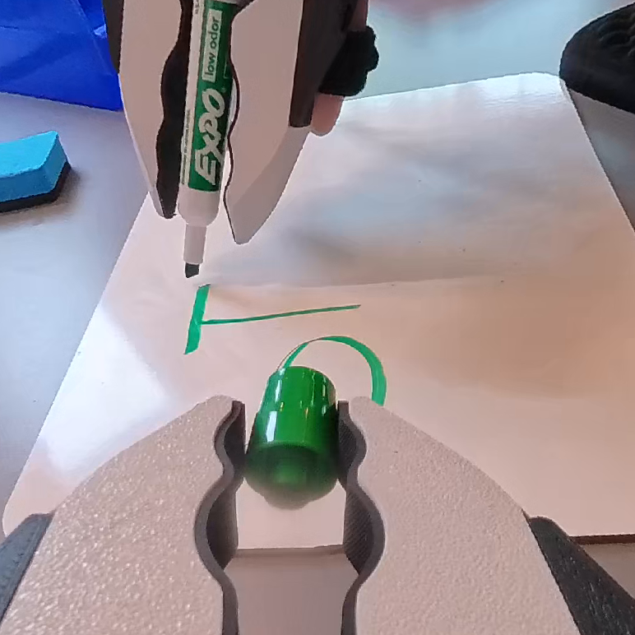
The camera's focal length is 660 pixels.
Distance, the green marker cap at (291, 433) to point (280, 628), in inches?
Estimated: 3 inches.
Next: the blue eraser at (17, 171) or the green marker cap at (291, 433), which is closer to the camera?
The green marker cap, I think.
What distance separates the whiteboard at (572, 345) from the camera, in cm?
That's 24 centimetres.
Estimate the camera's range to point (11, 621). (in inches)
Approximately 3 inches.
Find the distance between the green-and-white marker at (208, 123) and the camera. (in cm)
Depth: 27 centimetres.
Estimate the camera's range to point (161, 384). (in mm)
The camera is 254 millimetres from point (161, 384).
